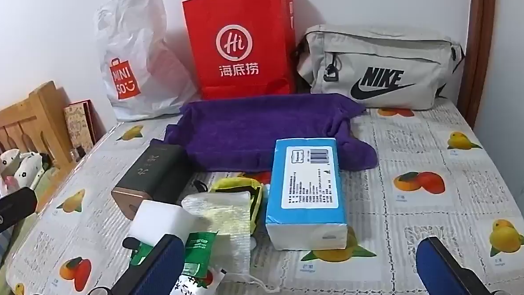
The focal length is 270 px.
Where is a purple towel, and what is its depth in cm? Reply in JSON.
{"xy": [260, 130], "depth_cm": 53.2}
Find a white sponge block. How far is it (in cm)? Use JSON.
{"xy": [160, 223], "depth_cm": 26.5}
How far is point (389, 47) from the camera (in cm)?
53.3
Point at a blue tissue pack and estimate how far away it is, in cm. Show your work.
Location: (306, 190)
Edges: (269, 195), (342, 193)
Size in pixels = √((342 - 269)² + (195 - 193)²) = 73 px
Actual size ≈ 8.6 cm
Depth = focal length × actual size / size in pixels = 270 × 8.6 / 73 = 31.8 cm
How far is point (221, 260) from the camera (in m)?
0.271
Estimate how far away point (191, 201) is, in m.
0.309
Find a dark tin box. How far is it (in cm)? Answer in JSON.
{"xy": [154, 177], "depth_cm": 34.7}
